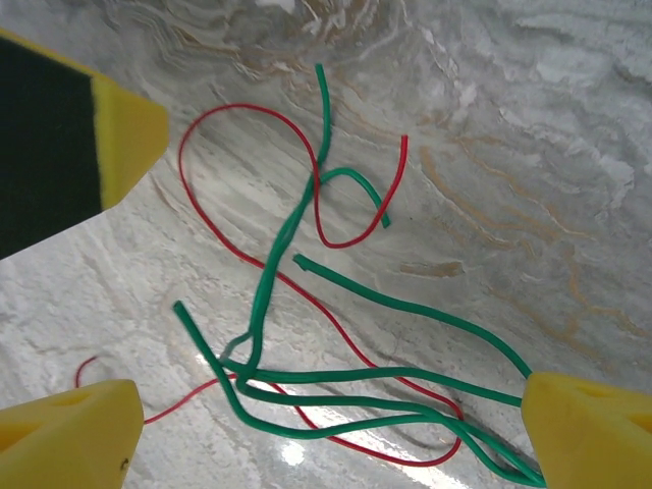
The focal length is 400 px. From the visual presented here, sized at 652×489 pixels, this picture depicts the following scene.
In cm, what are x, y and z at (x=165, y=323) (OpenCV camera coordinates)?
(-7.9, 3.8, 19.4)

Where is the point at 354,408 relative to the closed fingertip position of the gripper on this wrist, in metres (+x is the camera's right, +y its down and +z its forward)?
(0.010, 0.032, 0.070)

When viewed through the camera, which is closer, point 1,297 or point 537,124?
point 537,124

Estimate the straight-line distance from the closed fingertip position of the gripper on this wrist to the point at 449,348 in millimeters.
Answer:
76

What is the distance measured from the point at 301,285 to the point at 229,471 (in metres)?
0.09

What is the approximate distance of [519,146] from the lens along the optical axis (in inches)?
5.96

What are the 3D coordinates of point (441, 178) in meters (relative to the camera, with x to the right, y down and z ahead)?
(0.046, -0.027, 0.160)

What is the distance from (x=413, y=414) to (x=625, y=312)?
0.275ft

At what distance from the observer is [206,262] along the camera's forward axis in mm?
190

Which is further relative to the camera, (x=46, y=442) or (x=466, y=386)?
(x=466, y=386)

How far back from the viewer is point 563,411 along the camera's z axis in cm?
8.0

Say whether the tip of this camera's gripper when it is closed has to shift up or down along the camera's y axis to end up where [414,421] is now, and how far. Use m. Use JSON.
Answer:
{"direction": "down", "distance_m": 0.033}

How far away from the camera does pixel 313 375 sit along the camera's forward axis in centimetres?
16.9

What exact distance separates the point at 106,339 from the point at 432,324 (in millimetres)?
164

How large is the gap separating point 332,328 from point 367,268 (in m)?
0.03

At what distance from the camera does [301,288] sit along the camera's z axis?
0.17m

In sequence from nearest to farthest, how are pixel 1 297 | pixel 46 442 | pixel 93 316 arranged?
pixel 46 442 → pixel 93 316 → pixel 1 297

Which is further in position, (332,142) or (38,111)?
(332,142)

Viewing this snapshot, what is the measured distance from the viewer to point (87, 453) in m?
0.07

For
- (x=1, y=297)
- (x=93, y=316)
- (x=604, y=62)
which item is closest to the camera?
(x=604, y=62)

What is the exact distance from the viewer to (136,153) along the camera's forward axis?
0.12m

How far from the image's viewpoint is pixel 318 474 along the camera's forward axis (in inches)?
6.52

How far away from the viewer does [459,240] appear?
15.6 centimetres

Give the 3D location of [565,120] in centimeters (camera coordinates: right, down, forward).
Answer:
(8.9, -4.6, 14.7)

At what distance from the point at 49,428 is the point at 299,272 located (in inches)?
4.51

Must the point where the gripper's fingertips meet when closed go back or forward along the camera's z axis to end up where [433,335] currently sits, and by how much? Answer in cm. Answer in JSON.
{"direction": "forward", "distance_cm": 6.3}

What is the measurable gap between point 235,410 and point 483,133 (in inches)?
6.11
